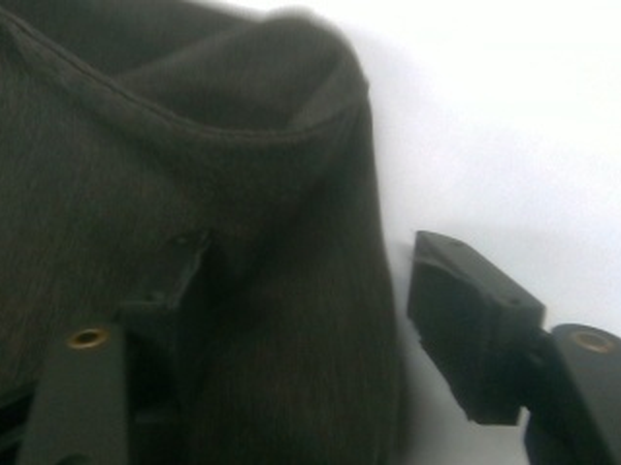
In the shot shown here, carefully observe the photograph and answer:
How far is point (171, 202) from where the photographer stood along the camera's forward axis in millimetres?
113

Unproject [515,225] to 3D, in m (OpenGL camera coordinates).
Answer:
(0.058, 0.002, -0.125)

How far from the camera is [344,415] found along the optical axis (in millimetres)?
95

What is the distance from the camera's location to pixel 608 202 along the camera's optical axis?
125 mm

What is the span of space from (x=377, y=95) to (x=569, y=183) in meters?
0.06

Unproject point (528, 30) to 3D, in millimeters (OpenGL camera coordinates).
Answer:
(64, 60, -131)

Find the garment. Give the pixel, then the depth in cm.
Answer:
(59,146), 11.5 cm

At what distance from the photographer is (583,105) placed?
128 millimetres

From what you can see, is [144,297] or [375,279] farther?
[375,279]

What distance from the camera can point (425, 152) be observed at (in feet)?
0.42

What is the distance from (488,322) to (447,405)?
0.134 feet

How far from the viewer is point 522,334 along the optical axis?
0.07 meters

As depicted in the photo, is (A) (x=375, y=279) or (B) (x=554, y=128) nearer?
(A) (x=375, y=279)

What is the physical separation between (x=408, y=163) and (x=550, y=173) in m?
0.04

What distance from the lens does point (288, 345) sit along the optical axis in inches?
3.84

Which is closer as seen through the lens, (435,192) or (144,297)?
(144,297)

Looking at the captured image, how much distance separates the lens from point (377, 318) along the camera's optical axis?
9.9 centimetres
